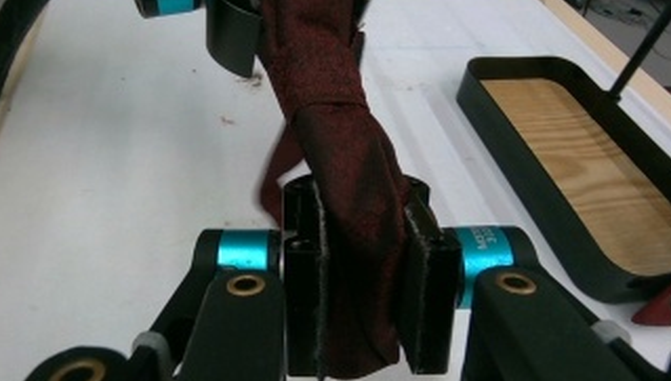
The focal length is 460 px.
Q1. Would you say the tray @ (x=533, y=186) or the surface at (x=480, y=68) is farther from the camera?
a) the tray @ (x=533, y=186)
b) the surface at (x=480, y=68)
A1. b) the surface at (x=480, y=68)

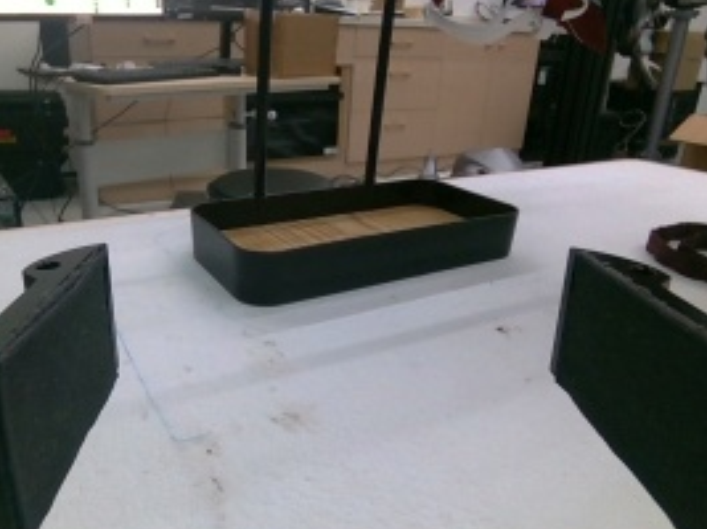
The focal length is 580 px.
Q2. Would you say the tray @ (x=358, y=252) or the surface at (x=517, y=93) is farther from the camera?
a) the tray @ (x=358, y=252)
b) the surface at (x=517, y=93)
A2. b) the surface at (x=517, y=93)

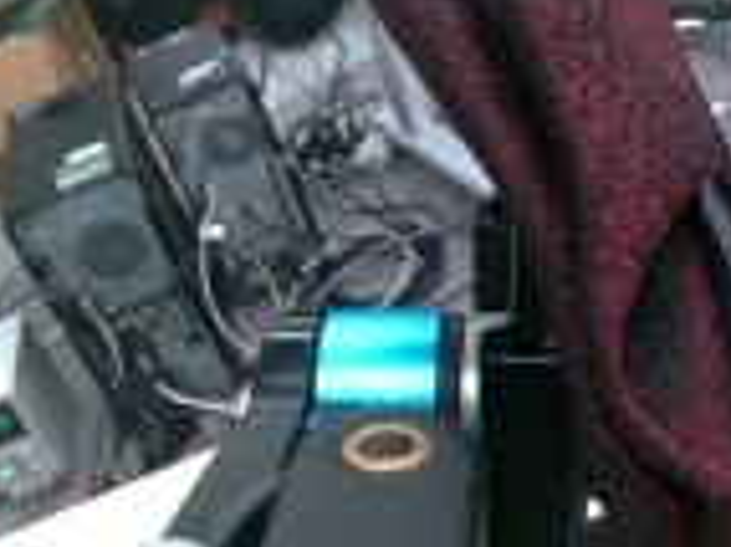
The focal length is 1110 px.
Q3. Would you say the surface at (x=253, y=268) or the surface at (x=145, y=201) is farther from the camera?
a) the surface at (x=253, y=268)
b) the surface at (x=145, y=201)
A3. a) the surface at (x=253, y=268)

